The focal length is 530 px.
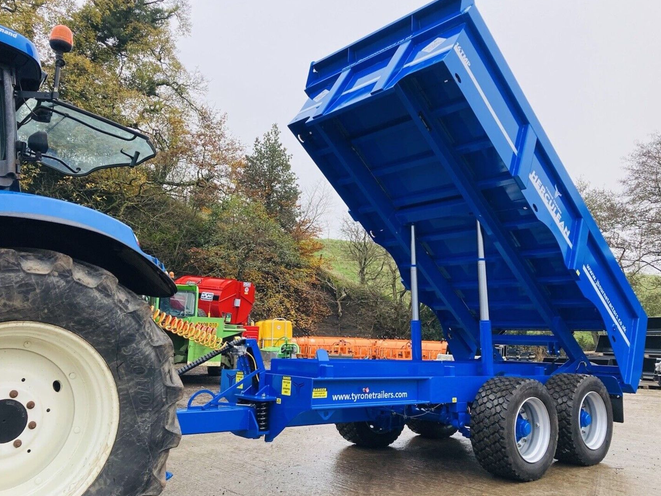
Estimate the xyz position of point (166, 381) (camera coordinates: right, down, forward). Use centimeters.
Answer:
(-80, 65, 260)

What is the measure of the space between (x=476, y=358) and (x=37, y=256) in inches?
219

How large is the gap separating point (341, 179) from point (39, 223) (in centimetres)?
358

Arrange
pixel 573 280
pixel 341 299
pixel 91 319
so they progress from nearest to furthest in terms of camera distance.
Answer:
pixel 91 319, pixel 573 280, pixel 341 299

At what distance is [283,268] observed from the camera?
21.0 m

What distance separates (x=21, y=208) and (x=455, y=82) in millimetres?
3071

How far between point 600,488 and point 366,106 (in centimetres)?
392

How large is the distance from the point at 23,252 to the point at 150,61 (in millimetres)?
20636

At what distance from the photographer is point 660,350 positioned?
1497cm

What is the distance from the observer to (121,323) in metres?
2.49

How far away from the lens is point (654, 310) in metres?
23.1

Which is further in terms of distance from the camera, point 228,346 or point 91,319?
point 228,346

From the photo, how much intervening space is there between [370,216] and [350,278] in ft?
69.0

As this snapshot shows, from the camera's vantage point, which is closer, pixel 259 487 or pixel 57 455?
pixel 57 455

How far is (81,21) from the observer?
61.4ft

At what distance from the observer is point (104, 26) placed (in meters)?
20.2

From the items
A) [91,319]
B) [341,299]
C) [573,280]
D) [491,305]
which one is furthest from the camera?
[341,299]

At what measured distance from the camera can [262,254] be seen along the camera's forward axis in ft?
67.2

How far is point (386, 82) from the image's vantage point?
13.7ft

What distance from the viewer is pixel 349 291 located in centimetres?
2513

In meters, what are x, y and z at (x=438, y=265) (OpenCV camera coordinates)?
(1.25, 0.19, 6.05)

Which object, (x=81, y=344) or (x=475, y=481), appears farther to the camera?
(x=475, y=481)

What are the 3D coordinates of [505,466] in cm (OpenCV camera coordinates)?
(148, 184, 446)
